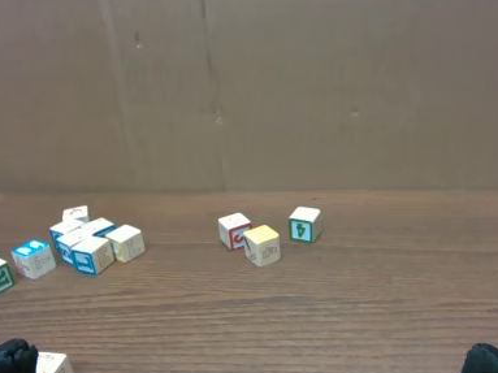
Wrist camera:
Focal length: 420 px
<question>What's the camera depth reading for the cow-picture cube seen at (34,257)?</question>
<answer>~46.4 cm</answer>
<question>What's the camera depth reading for the white cube seen at (233,224)?</question>
<answer>~49.0 cm</answer>
<question>What's the camera depth reading for the cream cube seen at (262,248)?</question>
<answer>~45.1 cm</answer>
<question>What's the cream cube seen at (262,248)'s width?</question>
<answer>~3.8 cm</answer>
<question>Could you tell me how far apart the cow-picture cube seen at (34,257) and the cream cube seen at (262,248) really are?</question>
<answer>~25.2 cm</answer>
